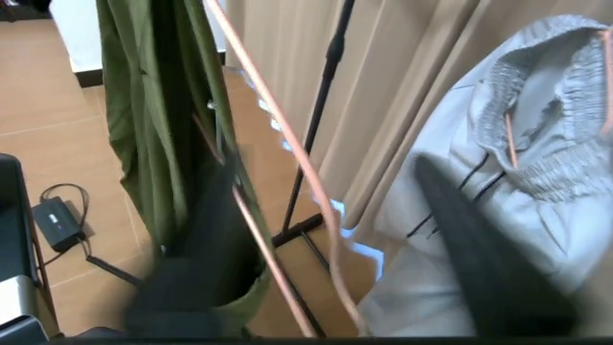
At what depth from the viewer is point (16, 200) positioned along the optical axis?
15.54 inches

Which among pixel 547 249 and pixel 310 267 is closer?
pixel 547 249

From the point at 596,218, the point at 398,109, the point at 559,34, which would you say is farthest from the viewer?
the point at 398,109

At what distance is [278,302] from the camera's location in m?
1.066

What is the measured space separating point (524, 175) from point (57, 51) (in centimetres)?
226.6

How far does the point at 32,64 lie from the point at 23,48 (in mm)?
177

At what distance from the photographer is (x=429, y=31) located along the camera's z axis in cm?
68.0

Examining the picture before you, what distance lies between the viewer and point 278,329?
1.014 m

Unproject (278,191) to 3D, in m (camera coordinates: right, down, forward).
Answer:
(-0.125, 0.073, 1.374)

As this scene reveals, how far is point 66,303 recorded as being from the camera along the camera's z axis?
0.961 meters

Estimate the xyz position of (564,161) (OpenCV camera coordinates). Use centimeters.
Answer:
(22.0, -1.1, 26.3)

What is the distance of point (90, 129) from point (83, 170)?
242mm

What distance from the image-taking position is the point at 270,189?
137.1 centimetres

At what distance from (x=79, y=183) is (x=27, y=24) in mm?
1354

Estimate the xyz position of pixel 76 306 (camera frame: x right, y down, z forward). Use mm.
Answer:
(-723, 411, 959)

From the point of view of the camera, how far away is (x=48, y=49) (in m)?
1.723

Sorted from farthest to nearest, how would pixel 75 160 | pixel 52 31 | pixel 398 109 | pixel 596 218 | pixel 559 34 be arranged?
pixel 52 31 → pixel 75 160 → pixel 398 109 → pixel 559 34 → pixel 596 218

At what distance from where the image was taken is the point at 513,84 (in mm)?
412

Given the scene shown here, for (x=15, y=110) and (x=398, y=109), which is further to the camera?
(x=15, y=110)

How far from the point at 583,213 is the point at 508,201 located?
0.081 m

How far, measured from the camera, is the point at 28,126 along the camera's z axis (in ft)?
4.489

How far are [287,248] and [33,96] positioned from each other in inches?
57.44

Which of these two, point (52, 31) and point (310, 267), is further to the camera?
point (52, 31)
